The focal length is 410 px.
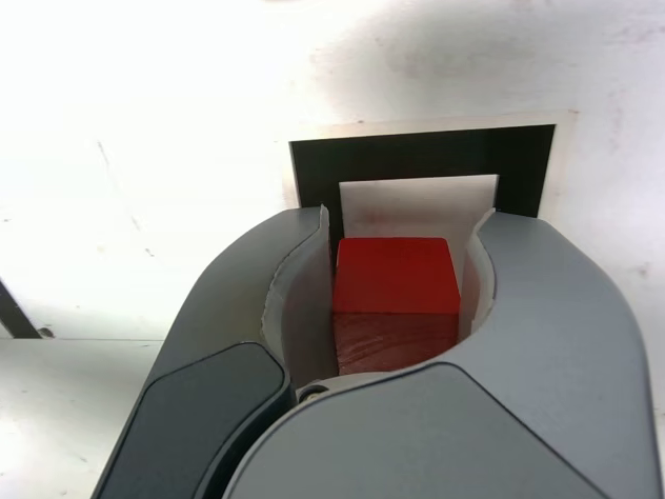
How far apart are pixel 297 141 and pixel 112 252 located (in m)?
0.11

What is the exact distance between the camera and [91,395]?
271 millimetres

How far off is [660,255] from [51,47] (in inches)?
9.96

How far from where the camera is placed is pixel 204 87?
0.15 metres

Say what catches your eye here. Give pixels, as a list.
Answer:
- cube (396, 284)

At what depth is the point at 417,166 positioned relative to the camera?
160mm

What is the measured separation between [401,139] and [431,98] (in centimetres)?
1.8

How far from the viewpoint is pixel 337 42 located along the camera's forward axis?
138mm

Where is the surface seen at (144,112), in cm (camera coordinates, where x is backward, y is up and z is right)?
(-15.8, 5.3, -7.3)

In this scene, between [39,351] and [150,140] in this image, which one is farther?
[39,351]

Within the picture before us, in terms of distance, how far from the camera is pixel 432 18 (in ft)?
0.43

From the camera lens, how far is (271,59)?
143 mm

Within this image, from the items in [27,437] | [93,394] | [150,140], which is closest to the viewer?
[150,140]

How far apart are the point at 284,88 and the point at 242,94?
0.02 meters

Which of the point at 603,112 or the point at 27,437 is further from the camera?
the point at 27,437

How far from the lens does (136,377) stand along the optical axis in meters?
0.26

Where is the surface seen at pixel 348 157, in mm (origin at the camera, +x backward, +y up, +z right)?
(-161, 36, 6)

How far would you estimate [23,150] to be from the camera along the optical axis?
17.2 centimetres
